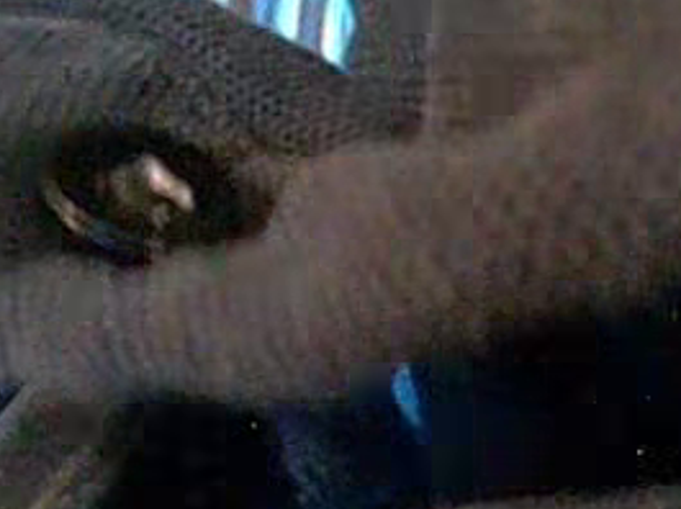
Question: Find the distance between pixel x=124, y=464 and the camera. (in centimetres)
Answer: That's 6.9 centimetres.

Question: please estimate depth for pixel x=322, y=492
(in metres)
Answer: I'd estimate 0.078 metres.

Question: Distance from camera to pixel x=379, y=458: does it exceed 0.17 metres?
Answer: No

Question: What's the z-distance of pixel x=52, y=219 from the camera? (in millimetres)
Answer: It's about 64 millimetres away.

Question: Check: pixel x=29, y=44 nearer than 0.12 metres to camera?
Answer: Yes

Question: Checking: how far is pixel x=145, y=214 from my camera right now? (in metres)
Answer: 0.064 metres, roughly.

